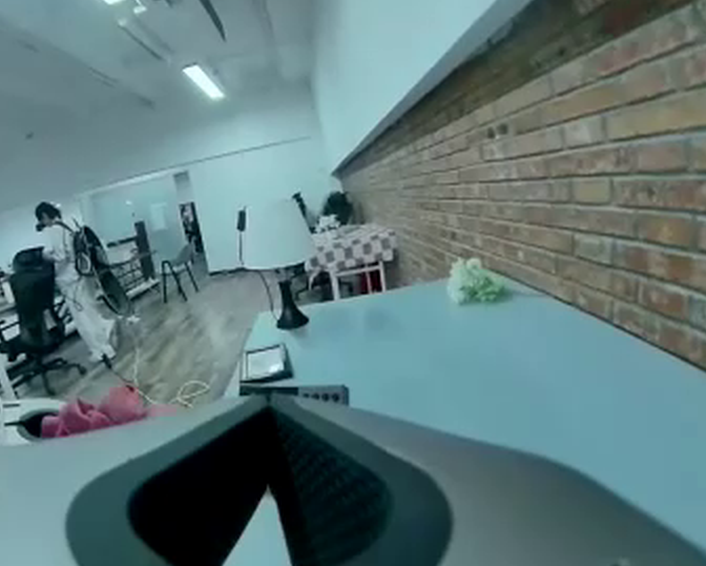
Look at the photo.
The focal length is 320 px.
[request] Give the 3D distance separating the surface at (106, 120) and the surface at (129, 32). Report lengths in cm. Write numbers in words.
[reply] two hundred ninety-five centimetres
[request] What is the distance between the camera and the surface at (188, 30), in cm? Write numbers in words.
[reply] one hundred ninety centimetres
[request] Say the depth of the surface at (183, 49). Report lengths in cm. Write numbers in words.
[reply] two hundred fifteen centimetres
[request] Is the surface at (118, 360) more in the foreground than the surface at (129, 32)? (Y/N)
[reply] N
